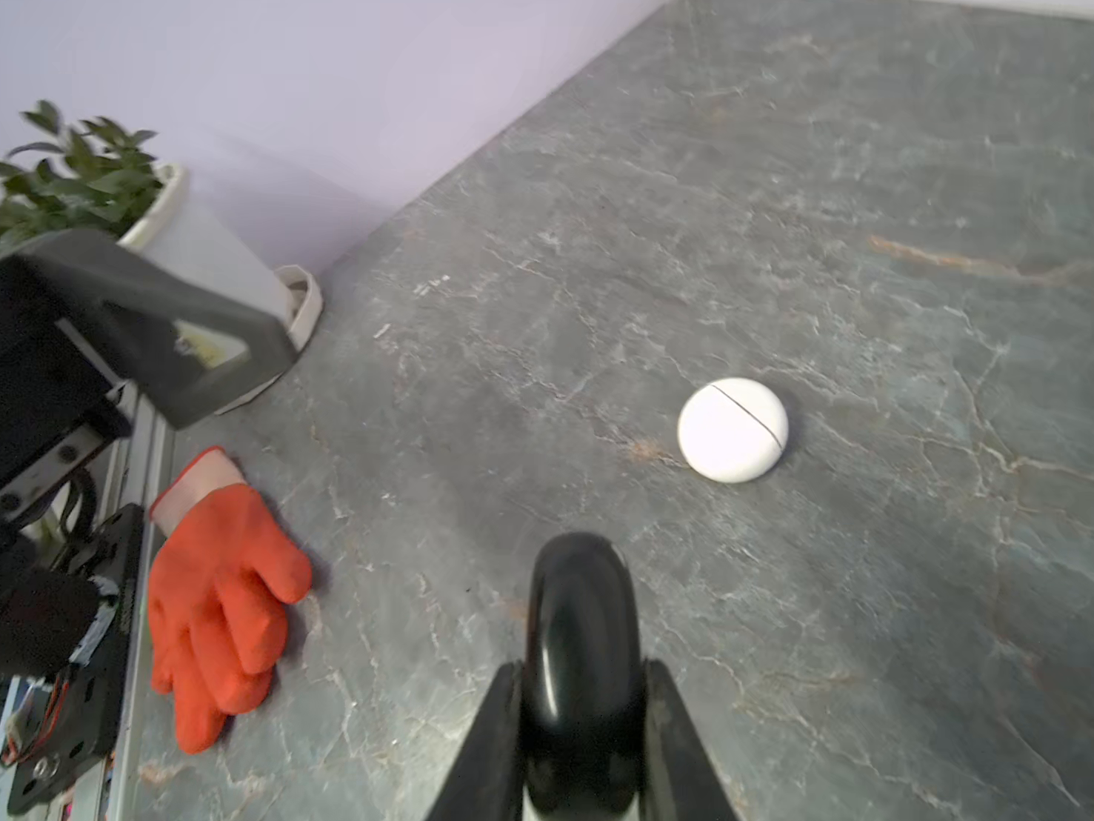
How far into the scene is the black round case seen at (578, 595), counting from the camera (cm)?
8.7
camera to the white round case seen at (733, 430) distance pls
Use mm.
230
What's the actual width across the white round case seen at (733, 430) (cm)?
5.0
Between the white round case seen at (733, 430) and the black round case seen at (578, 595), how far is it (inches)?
6.3
